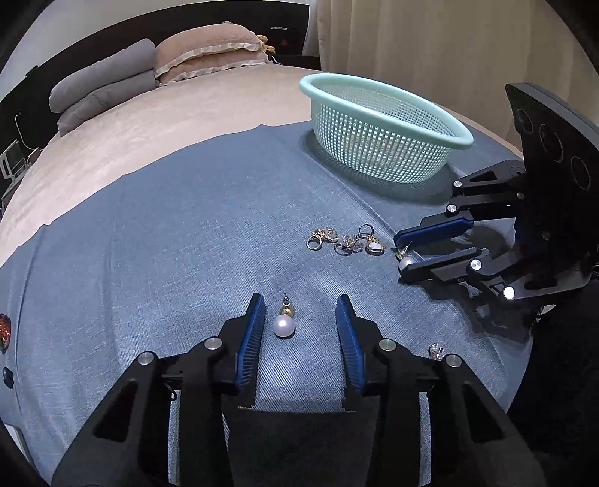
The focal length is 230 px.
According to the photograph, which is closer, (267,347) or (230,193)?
(267,347)

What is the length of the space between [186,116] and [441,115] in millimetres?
435

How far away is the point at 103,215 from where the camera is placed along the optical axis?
0.569 feet

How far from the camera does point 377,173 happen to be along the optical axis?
20.3cm

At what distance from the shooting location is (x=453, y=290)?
0.14 m

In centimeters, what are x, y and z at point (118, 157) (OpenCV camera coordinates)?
(-28.3, -13.5, 26.0)

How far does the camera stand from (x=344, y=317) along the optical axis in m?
0.10

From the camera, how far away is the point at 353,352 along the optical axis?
7.9 centimetres

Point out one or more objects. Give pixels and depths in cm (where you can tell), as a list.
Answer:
- mint mesh basket (382,131)
- blue cloth (167,243): 15.3 cm

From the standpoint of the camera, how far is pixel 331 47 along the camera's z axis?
1.19 m

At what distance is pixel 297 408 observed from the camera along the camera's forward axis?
0.09m

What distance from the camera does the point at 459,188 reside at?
0.14 m

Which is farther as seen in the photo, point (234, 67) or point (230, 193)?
point (234, 67)

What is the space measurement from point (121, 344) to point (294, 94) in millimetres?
547

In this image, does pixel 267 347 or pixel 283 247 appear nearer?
pixel 267 347

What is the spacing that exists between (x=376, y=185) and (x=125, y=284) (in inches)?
9.06

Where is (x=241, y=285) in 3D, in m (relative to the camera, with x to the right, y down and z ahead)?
(-0.035, 0.025, 0.135)

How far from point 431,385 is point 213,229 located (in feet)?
0.54
